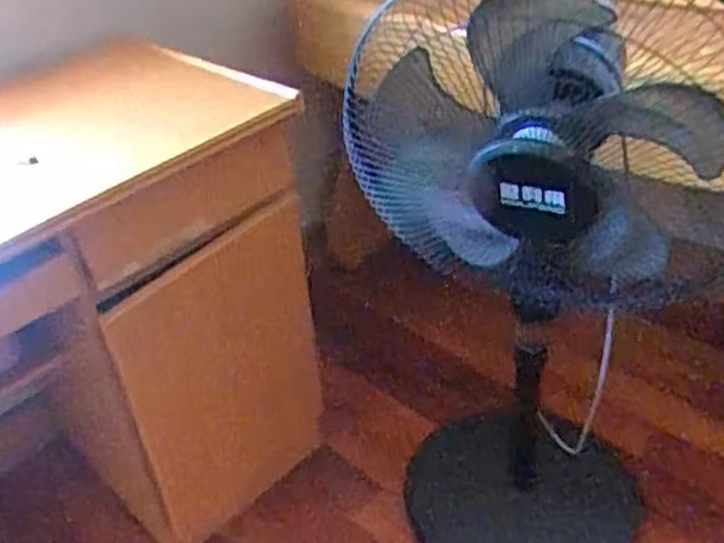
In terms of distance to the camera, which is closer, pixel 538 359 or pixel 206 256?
pixel 206 256

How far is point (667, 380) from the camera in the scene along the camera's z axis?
1.37m

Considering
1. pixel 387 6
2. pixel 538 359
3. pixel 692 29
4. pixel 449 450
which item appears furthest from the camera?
pixel 449 450

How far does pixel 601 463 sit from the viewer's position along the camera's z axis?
4.197 ft

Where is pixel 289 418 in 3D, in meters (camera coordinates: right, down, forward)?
(-0.130, 0.264, 1.329)

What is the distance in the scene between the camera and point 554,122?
28.51 inches

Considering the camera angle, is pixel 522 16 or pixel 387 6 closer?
pixel 522 16

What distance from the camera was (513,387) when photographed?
1278 millimetres

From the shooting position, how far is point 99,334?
37.41 inches

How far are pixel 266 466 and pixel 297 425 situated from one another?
90 mm

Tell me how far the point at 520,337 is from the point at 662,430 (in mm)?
376

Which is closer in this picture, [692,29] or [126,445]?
[692,29]

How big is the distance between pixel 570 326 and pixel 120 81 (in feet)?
2.43

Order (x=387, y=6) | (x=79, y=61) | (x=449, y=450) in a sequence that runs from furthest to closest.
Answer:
1. (x=449, y=450)
2. (x=79, y=61)
3. (x=387, y=6)

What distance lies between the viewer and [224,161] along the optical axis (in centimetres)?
99.9

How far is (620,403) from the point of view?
1.36 meters

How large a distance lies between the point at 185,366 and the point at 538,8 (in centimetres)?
72.3

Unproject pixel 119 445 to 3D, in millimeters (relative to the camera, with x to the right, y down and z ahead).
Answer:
(-417, 300, 1250)

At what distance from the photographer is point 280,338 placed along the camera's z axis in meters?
1.24

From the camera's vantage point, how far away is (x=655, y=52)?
36.55 inches

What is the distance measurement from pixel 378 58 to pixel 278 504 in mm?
864

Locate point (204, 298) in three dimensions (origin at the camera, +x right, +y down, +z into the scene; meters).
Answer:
(-0.231, 0.039, 1.073)

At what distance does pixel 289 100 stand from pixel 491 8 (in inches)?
16.68
